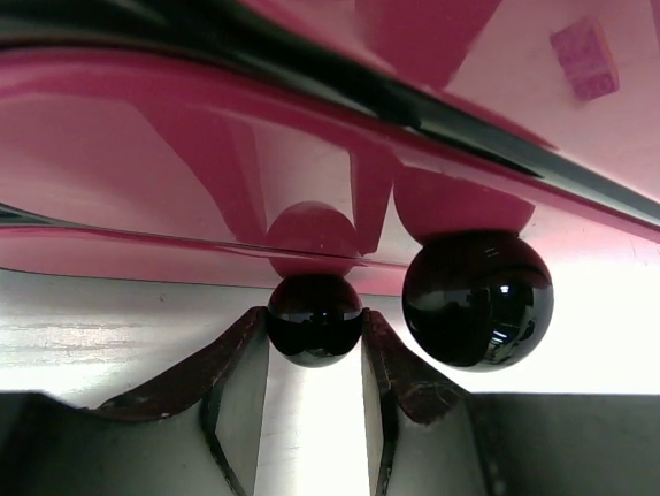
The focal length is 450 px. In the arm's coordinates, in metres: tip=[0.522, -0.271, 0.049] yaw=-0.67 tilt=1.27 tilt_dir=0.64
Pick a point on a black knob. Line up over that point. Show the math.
Black knob: pixel (476, 294)
Spot straight below the gripper: (315, 319)
Gap right in the picture ≈ -0.011 m (as if seen from straight overhead; perspective puts the point's pixel right of the landing spot)
Gap up in the picture ≈ -0.006 m (as if seen from straight overhead; perspective puts the point's pixel above the landing spot)
Picture right, in the arm's axes = (cos(yaw), sin(yaw)) = (cos(-0.67), sin(-0.67)) = (0.784, -0.621)
Picture up, in the arm's axes = (-sin(yaw), cos(yaw)) = (0.621, 0.784)
Move = gap right × picture right + gap up × picture up = -0.011 × (0.784, -0.621) + (-0.006) × (0.621, 0.784) = (-0.012, 0.002) m
Target = tip + move = (0.522, -0.271) + (-0.012, 0.002) = (0.510, -0.269) m
Length of the move = √((-0.012)² + 0.002²) = 0.012 m
Lined up to begin with (within 0.02 m)? 0.012 < 0.02, so yes
